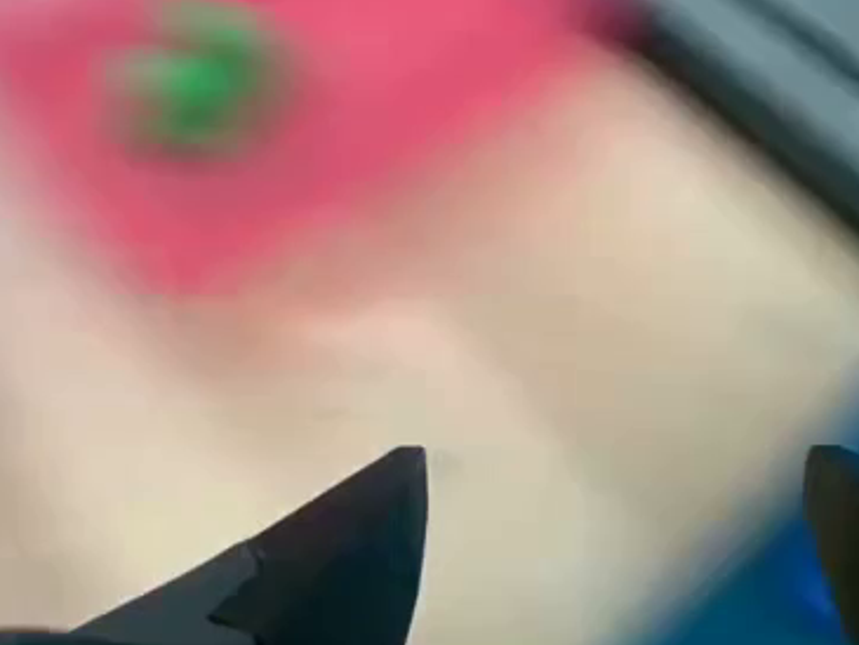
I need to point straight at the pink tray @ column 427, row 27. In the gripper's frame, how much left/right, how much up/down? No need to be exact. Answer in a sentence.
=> Aligning the claw with the pink tray @ column 427, row 27 in the gripper's frame takes 6 cm left and 7 cm up.
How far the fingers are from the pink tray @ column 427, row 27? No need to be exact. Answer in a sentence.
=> The separation between the fingertips and the pink tray measures 30 cm.
